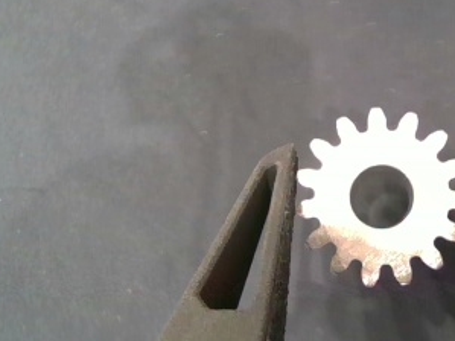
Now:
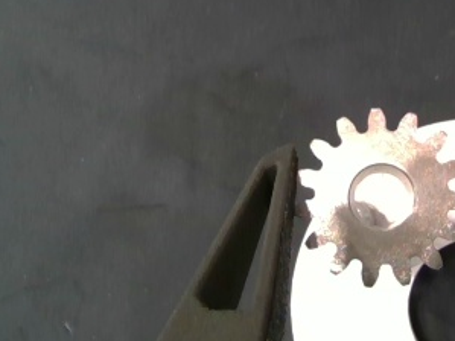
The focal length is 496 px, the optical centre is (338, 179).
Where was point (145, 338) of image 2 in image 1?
out of view
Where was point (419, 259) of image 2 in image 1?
moved
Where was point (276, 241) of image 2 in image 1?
on the gripper
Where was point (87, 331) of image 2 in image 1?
out of view
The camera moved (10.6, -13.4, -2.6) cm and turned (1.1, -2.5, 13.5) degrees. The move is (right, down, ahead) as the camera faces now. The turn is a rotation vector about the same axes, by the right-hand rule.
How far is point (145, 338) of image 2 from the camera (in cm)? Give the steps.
In image 1: out of view, so can't triangulate
Depth ≈ 19.5 cm
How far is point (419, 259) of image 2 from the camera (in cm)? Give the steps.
In image 1: it moved, so can't triangulate
Depth ≈ 11.3 cm
